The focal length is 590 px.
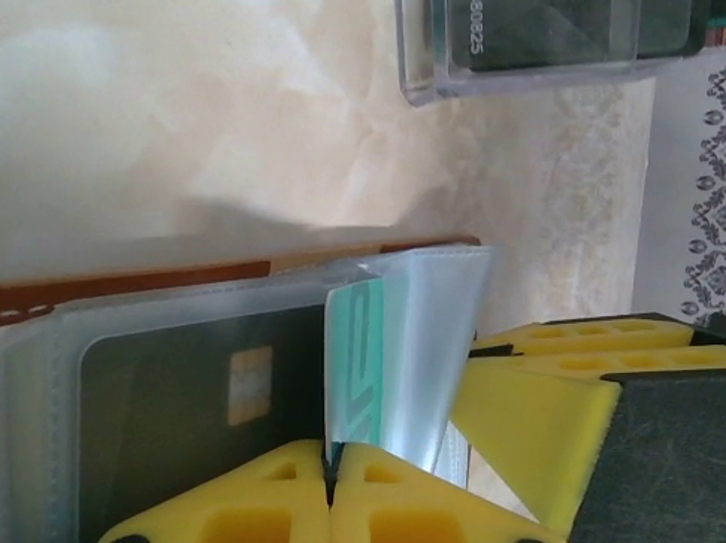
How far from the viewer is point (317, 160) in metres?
0.111

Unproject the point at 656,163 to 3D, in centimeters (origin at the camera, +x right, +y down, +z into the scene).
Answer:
(28.4, -10.5, 58.2)

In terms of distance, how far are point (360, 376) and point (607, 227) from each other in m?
0.333

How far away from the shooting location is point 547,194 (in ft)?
0.836

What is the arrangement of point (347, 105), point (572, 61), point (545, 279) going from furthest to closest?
point (545, 279)
point (572, 61)
point (347, 105)

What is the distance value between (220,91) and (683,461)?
11.2cm

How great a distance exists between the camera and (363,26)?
0.119 metres

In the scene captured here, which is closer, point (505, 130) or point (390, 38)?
point (390, 38)

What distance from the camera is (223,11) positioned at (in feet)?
0.283

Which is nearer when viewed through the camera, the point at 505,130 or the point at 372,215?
the point at 372,215

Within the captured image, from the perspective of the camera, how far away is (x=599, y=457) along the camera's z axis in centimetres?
12.1

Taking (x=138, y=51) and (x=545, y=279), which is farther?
(x=545, y=279)

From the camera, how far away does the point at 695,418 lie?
0.390 feet

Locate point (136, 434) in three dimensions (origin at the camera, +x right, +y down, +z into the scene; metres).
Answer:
(-0.029, 0.021, 0.073)

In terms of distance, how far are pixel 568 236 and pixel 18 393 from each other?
0.896 feet

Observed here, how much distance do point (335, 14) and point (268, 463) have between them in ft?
0.267

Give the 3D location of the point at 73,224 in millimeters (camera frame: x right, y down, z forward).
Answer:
(-35, -6, 70)

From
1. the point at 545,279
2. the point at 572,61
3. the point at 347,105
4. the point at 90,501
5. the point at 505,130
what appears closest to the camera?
the point at 90,501

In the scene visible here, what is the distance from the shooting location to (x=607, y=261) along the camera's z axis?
0.405 m

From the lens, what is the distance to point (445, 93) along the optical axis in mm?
153

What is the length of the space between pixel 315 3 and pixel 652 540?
0.409ft

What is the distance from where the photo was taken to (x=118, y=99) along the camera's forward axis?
2.87 inches
